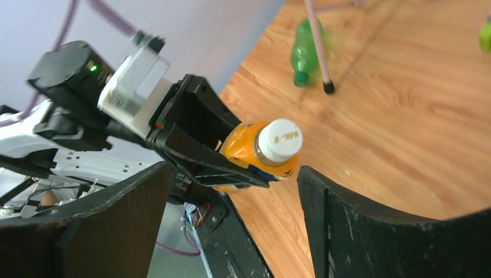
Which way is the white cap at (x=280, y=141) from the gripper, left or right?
right
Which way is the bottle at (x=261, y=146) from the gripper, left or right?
right
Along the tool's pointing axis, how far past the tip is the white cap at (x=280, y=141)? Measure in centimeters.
3
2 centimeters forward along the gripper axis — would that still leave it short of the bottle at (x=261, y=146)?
Yes.
